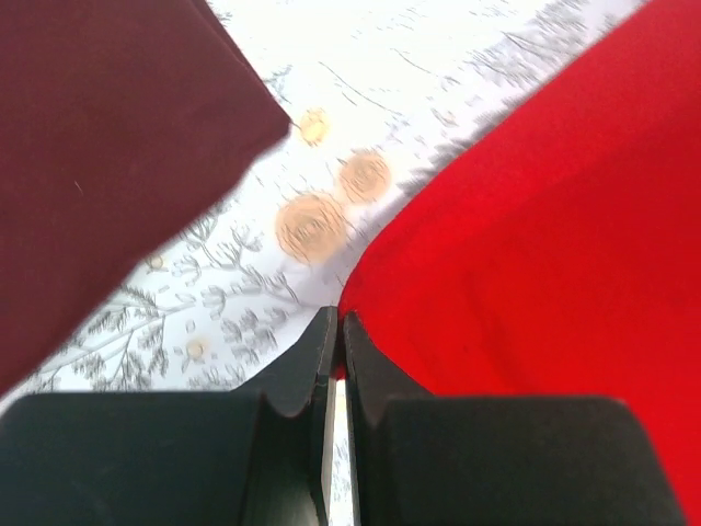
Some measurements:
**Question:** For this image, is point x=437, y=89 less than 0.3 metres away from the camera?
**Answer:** Yes.

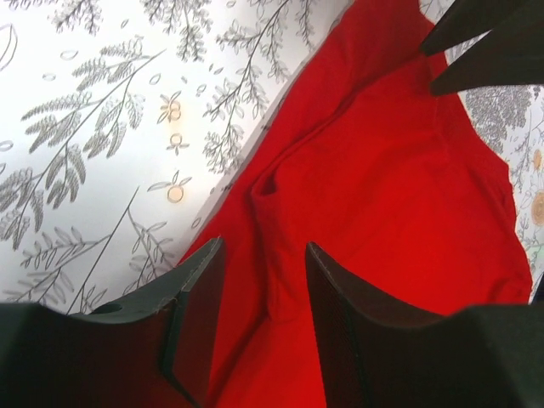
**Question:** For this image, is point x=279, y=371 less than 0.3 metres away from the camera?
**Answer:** Yes.

